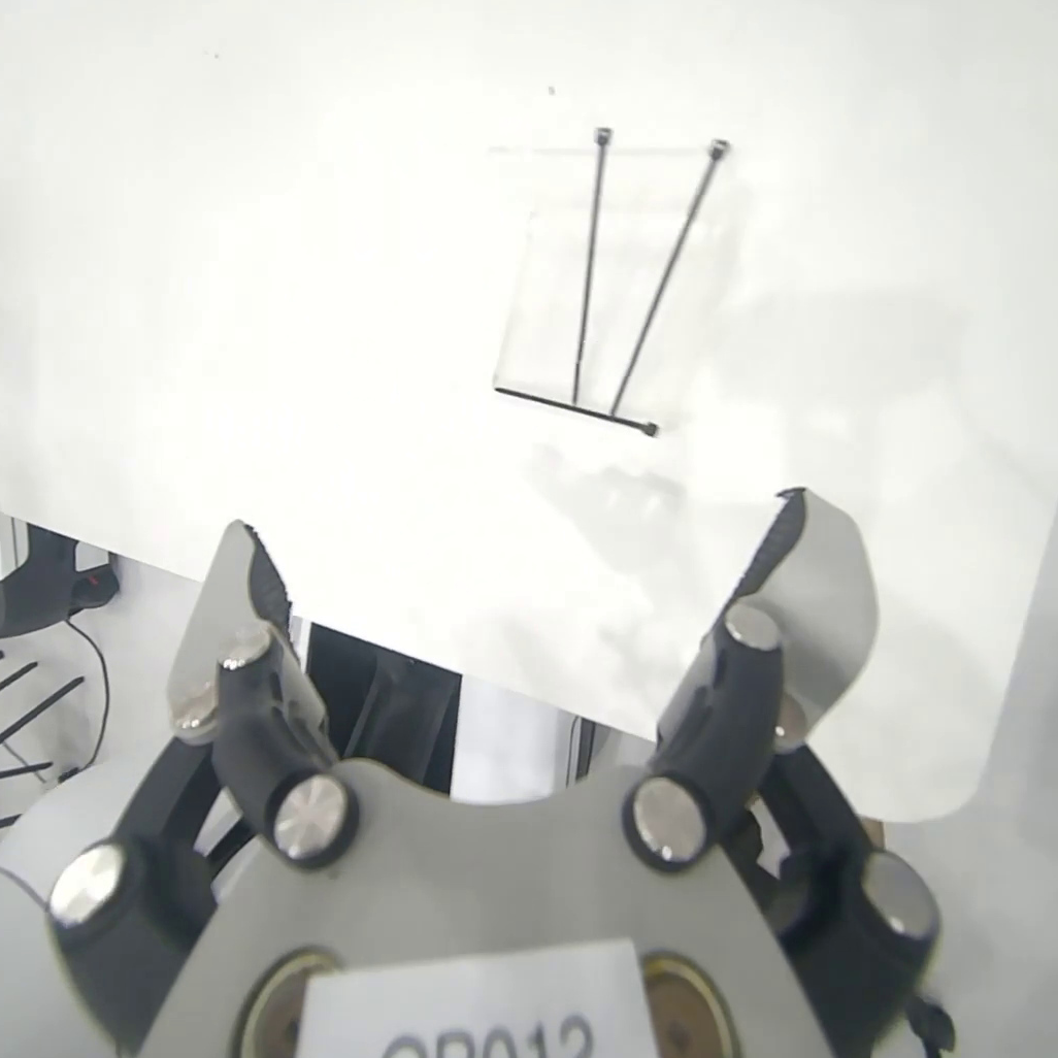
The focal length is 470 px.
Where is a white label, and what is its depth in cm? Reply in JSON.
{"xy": [569, 1006], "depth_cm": 4.4}
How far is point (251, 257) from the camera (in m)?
0.30
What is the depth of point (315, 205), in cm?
27.2
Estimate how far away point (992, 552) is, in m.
0.16
